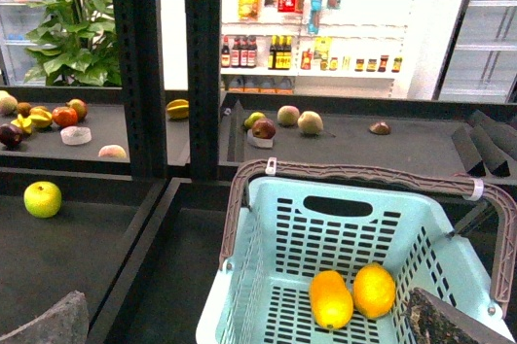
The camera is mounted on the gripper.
width of the lemon located at 374,290 in scene:
72 mm.
farther of the basket located at 215,331 and the mango located at 330,299:
The mango.
the lemon located at 374,290 z-depth:
603 mm.
